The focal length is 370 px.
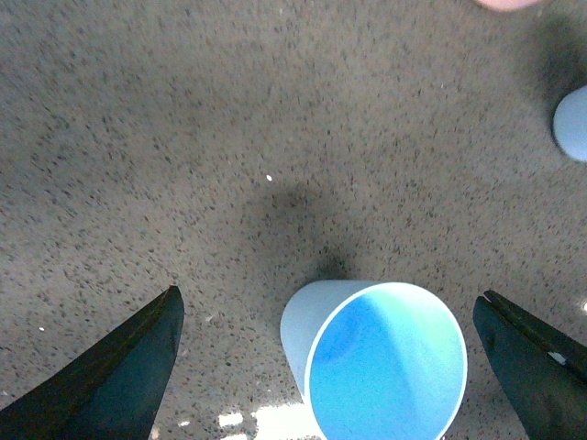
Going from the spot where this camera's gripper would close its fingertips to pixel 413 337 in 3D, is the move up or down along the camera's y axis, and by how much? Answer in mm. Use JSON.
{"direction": "down", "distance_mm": 34}

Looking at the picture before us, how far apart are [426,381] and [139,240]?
0.163 metres

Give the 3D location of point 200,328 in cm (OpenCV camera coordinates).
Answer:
(-5.3, 5.9, 20.9)

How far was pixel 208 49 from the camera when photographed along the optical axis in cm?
21.9

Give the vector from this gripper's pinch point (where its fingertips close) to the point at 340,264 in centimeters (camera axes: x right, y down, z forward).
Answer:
(2.1, 0.4, 13.2)

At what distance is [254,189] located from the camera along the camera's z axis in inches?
8.72

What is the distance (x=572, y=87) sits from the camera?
29.4cm

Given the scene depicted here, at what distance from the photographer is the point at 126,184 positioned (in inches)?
7.94

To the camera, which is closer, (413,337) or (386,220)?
(413,337)

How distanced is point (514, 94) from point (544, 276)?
0.141 metres

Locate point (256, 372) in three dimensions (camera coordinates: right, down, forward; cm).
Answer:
(-2.2, 8.8, 21.7)

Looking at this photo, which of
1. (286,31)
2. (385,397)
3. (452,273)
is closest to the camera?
(385,397)

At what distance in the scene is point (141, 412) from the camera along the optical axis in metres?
0.081

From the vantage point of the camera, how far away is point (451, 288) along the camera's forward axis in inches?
10.05

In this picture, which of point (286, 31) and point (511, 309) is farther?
point (286, 31)

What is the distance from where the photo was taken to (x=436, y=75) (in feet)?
0.855

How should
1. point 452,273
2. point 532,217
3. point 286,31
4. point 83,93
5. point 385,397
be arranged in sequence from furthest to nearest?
point 532,217 > point 452,273 > point 286,31 > point 83,93 > point 385,397

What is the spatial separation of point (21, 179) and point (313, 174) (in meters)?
0.160

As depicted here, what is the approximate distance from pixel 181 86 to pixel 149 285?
11.6cm

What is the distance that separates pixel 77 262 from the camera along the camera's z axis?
0.193m

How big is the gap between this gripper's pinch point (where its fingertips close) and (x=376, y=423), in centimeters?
9.3

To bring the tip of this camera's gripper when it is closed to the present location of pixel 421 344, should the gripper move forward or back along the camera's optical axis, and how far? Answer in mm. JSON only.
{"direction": "forward", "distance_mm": 71}

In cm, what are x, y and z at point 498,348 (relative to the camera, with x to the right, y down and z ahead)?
(5.2, 3.1, 9.2)

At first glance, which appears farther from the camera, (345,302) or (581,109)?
(581,109)

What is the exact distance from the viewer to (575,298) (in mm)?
285

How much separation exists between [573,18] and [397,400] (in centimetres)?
33.5

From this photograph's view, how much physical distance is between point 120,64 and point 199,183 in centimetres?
7.9
